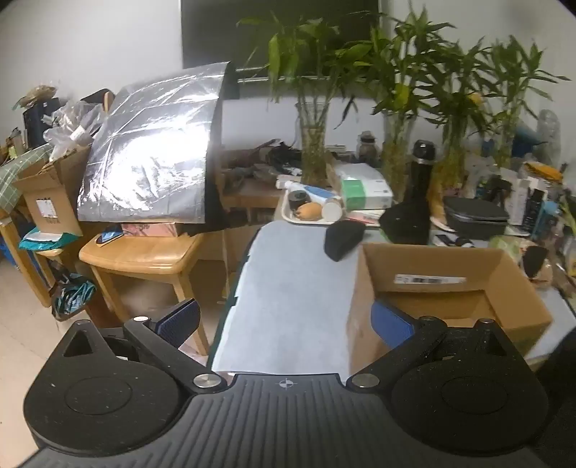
The camera is separated from the point at (408, 263) by 35.6 centimetres.
The camera is separated from the point at (325, 170) by 79.0 centimetres.
The camera is separated from the point at (358, 156) by 110.8 centimetres.
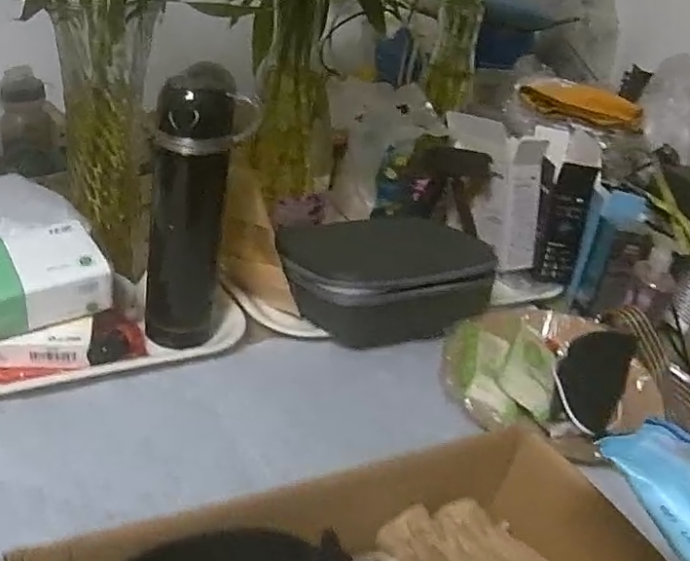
The camera is separated from the point at (234, 538) by 25.4 centimetres.
The camera is separated from the point at (98, 304) by 58.5 centimetres.
The camera is separated from the point at (340, 112) by 102.2 centimetres.
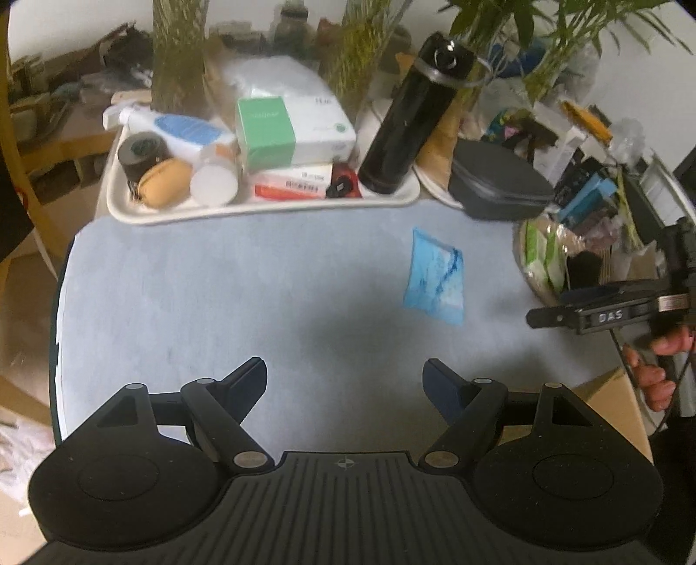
The camera is separated from the point at (369, 417) by 28.5 centimetres.
The camera is separated from the point at (389, 295) by 35.8 centimetres.
The camera is separated from the point at (167, 325) by 26.6 centimetres.
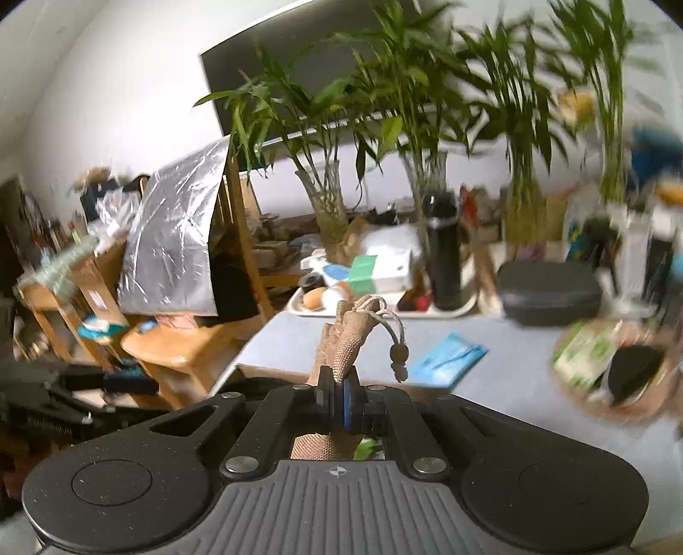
The camera is separated from the point at (538, 229) by 60.5 centimetres.
The camera is separated from the point at (174, 218) by 85.5 centimetres.
The camera is separated from the point at (243, 113) by 59.5 centimetres.
